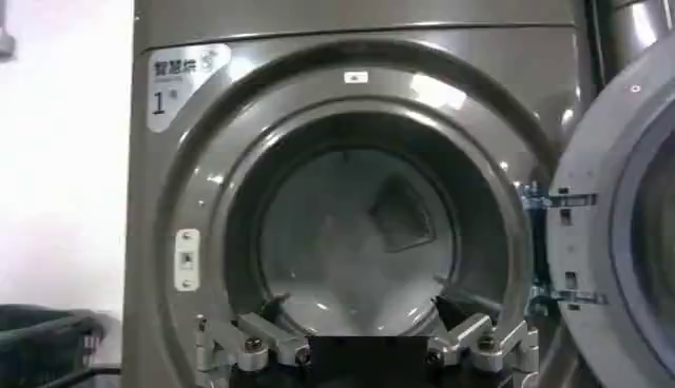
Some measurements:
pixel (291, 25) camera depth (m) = 0.21
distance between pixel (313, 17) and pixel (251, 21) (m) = 0.04
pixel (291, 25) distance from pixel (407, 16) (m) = 0.07
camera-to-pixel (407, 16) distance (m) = 0.21
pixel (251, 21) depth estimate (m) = 0.21
